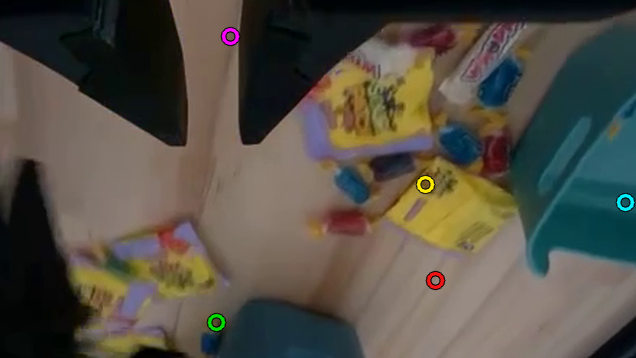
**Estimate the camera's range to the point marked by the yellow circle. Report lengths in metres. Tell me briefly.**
About 0.339 m.

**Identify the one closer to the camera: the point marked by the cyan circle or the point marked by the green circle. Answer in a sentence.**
The nearer one is the point marked by the cyan circle.

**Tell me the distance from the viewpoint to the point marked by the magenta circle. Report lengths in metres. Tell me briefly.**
Depth: 0.283 m.

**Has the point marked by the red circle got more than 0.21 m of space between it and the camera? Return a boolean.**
true

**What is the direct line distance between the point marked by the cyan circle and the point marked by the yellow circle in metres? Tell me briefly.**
roughly 0.142 m

